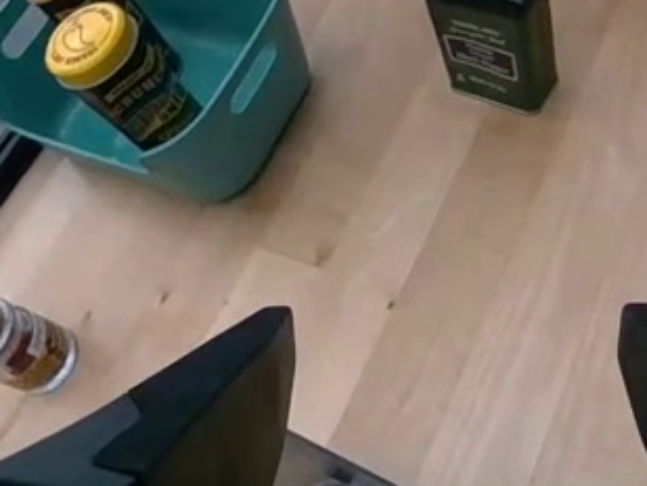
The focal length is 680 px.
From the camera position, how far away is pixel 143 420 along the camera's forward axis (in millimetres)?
69

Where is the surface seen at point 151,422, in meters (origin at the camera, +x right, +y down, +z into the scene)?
(-0.017, 0.017, 0.069)

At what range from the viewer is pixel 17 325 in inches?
14.84

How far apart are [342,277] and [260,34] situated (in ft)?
0.456

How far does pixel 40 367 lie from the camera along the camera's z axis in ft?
1.284

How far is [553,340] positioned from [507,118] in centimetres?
13.2

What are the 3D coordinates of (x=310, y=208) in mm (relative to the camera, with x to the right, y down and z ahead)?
(-6, -20, 397)

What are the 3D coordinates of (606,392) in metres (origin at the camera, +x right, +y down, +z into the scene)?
(0.126, 0.067, 0.294)

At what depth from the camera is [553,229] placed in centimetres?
33.7

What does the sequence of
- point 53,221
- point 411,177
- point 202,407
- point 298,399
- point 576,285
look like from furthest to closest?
point 53,221 > point 411,177 > point 298,399 > point 576,285 > point 202,407

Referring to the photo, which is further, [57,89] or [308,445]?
[57,89]

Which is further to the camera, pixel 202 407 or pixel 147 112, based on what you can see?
pixel 147 112

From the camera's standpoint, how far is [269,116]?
398 millimetres

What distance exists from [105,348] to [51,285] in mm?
68

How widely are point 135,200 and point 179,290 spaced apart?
8.0 cm

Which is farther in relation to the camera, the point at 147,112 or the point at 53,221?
the point at 53,221

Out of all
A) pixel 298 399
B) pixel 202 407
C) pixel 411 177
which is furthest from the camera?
pixel 411 177

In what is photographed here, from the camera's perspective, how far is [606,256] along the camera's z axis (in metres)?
0.321

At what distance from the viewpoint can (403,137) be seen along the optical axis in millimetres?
396

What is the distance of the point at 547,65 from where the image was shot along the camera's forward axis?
0.353 meters

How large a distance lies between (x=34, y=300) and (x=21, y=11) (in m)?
0.194

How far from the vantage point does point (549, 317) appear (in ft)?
1.045

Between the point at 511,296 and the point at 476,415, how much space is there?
0.061 metres
